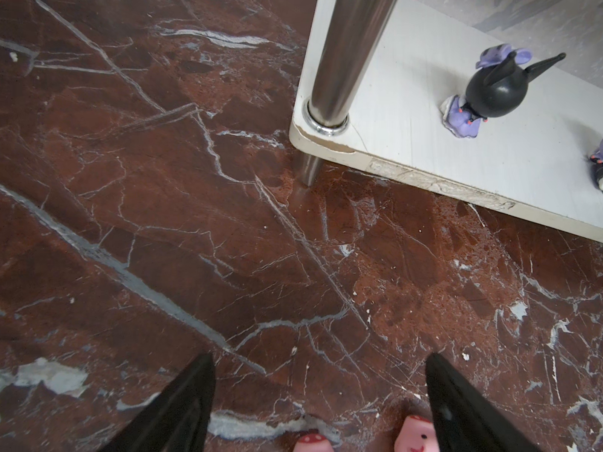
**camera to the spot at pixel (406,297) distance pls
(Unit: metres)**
Around 0.199m.

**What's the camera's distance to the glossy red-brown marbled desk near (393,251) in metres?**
Around 0.211m.

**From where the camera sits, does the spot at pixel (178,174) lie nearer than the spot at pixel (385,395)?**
Nope.

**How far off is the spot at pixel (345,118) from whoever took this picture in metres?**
Around 0.160m.

